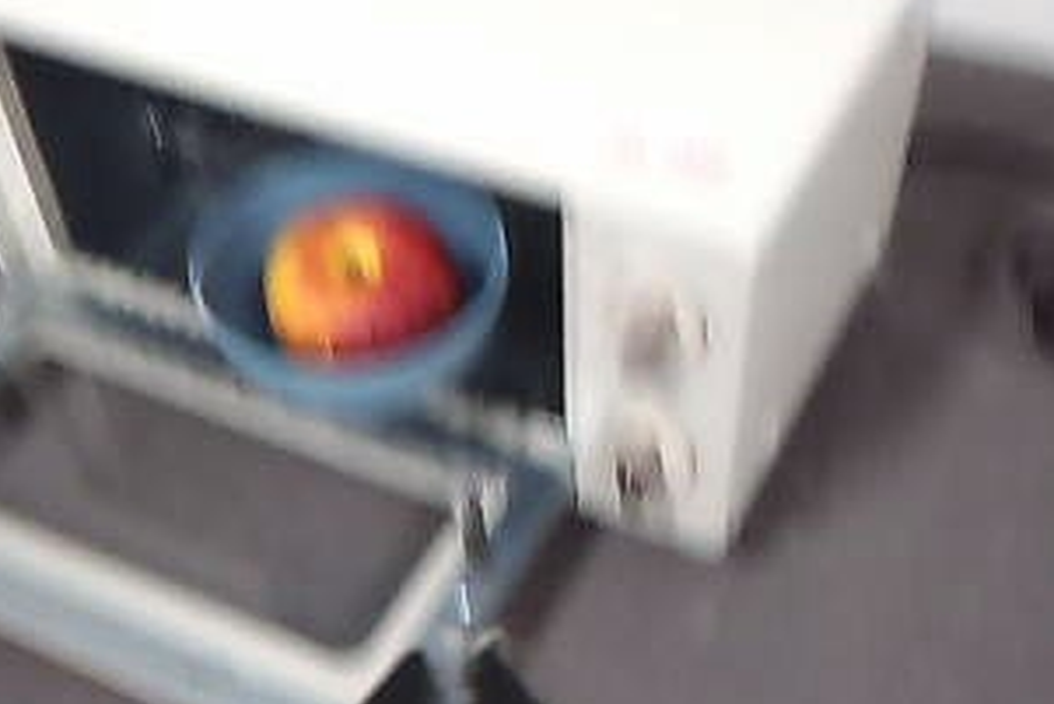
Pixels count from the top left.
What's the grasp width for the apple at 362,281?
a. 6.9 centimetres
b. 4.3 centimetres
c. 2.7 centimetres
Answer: a.
